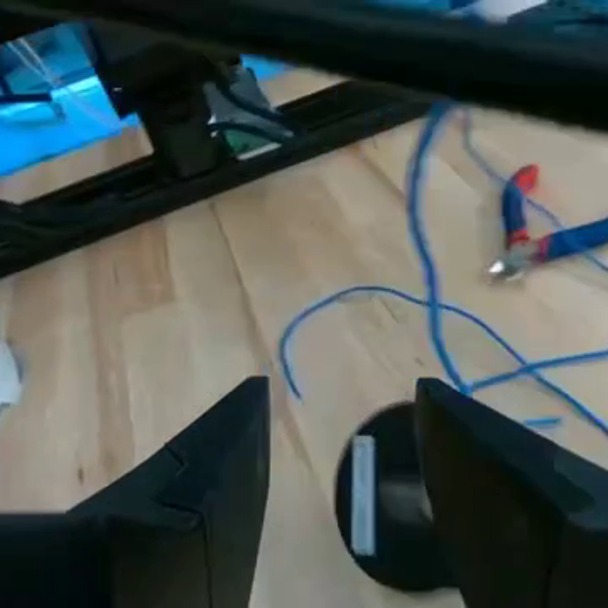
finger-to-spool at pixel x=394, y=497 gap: 15.3 cm
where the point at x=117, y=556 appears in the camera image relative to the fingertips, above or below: below
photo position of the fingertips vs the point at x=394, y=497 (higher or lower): higher
